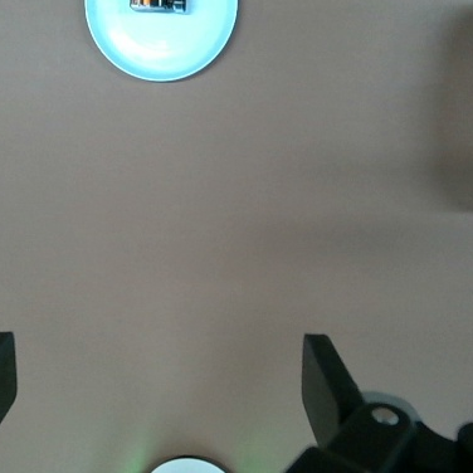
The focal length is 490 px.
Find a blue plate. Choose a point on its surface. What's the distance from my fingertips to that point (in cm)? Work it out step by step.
Where the fingertips would meet: at (159, 360), depth: about 16.4 cm
Blue plate: at (154, 45), depth: about 60.6 cm
Ahead = object depth - fingertip depth = 60.6 - 16.4 = 44.2 cm
Right of the fingertips: about -3.5 cm
Down from the fingertips: about -22.5 cm
Distance = sqrt(ahead^2 + right^2 + down^2) = sqrt(44.2^2 + (-3.5)^2 + (-22.5)^2) = 49.7 cm
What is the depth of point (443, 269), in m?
0.63
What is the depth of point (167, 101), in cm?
62.2
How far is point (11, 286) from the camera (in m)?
0.68
